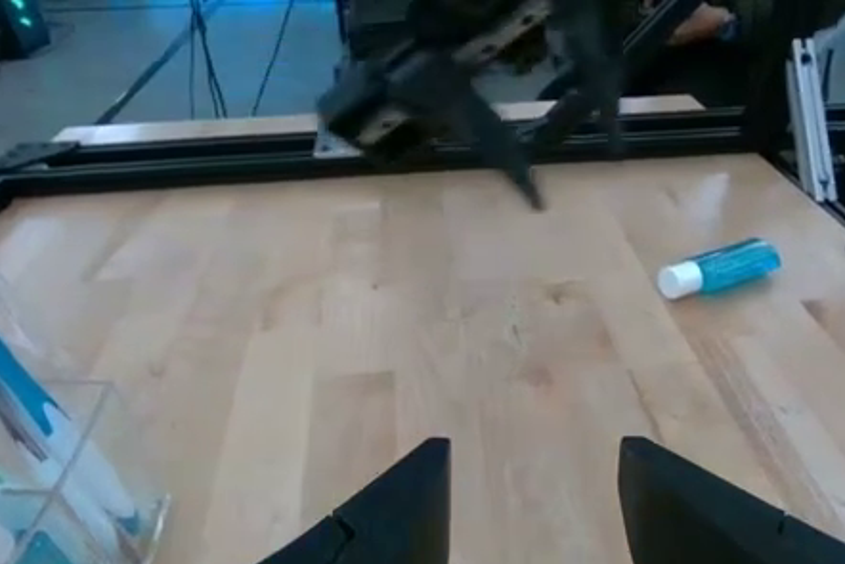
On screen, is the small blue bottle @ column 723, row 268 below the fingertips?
no

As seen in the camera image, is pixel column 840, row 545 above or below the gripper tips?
below

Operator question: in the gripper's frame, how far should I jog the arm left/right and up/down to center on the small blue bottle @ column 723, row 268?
right 15.8 cm, down 3.6 cm

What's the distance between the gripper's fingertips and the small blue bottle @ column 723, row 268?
approximately 36.0 cm

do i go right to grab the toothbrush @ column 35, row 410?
no

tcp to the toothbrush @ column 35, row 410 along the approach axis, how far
approximately 11.7 cm

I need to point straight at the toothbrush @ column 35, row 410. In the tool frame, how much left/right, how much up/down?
left 18.0 cm, down 4.7 cm

